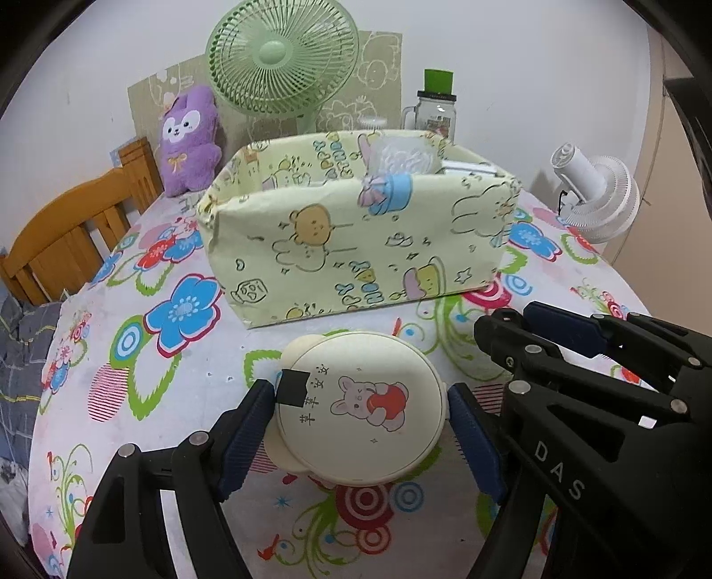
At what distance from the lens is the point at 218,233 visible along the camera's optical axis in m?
0.124

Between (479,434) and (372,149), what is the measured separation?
0.257m

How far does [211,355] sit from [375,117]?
50.8 centimetres

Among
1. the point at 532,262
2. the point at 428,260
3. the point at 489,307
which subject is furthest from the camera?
the point at 532,262

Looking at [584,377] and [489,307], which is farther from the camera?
[489,307]

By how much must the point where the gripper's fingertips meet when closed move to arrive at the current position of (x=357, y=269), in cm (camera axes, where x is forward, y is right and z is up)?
(3.2, 0.0, 6.0)

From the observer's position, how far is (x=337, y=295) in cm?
17.6

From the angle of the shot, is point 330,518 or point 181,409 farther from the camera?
point 181,409

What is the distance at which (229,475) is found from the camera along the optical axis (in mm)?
64

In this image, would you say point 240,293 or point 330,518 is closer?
point 330,518

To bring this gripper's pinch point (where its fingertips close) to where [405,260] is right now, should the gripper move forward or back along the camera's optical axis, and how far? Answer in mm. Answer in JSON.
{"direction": "forward", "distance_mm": 33}

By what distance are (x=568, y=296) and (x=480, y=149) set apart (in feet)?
1.793

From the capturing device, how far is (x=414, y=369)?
0.119m

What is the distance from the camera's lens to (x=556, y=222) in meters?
0.305

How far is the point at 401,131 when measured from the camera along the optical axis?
0.233 m

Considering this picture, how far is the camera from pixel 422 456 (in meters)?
0.095

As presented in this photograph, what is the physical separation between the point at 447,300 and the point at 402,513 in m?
0.153

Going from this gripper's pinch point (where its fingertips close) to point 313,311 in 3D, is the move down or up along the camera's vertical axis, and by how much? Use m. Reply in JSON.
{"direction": "up", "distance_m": 0.035}

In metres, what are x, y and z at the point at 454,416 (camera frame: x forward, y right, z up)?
(0.103, 0.039, -0.043)

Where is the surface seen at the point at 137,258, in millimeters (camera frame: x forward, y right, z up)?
(274, -298, 72)

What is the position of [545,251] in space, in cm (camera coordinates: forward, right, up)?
(25.3, 21.2, 6.8)

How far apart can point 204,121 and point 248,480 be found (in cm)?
54.2

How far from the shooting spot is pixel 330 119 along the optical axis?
470 millimetres

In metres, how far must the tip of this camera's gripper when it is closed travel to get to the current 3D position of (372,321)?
0.067

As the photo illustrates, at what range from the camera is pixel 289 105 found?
0.960ft

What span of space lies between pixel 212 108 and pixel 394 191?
489 mm

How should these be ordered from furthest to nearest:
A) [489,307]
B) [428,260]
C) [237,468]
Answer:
1. [489,307]
2. [428,260]
3. [237,468]
